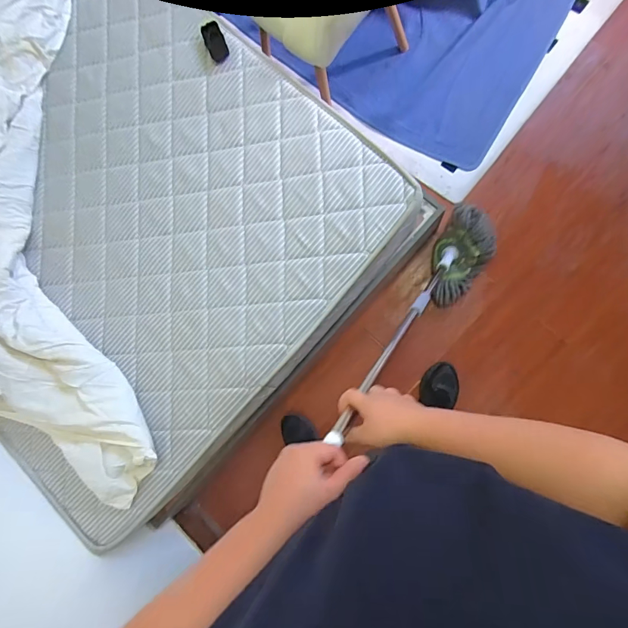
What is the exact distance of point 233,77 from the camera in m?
1.060

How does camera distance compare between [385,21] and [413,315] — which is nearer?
[413,315]

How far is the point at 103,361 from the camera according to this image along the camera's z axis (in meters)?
1.010

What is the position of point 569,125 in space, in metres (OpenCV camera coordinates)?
(0.839, -0.618, 1.295)

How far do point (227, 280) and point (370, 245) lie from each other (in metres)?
0.377

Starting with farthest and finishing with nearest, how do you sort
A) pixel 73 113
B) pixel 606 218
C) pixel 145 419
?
1. pixel 606 218
2. pixel 73 113
3. pixel 145 419

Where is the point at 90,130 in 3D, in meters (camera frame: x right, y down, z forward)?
(-0.642, -0.527, 1.133)

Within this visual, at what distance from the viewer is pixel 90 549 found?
102.9 centimetres

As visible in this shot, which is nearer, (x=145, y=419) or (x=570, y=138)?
(x=145, y=419)

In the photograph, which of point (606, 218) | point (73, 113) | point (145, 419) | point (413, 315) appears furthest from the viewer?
point (606, 218)

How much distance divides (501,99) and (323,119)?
2.332 ft

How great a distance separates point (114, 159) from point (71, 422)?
2.347 ft

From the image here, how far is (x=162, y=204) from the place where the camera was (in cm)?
108.1

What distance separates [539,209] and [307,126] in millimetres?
833

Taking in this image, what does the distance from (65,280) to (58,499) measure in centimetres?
60.3

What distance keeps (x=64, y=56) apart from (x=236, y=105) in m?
0.566

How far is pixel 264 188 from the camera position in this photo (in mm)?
1024

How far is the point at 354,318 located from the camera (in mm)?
1399

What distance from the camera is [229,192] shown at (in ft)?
3.415

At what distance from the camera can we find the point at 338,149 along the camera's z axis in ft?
3.248

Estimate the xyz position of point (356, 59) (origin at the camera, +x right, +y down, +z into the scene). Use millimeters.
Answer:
(149, -892, 1382)

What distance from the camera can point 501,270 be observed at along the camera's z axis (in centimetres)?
129.2

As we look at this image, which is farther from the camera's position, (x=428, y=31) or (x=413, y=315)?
(x=428, y=31)
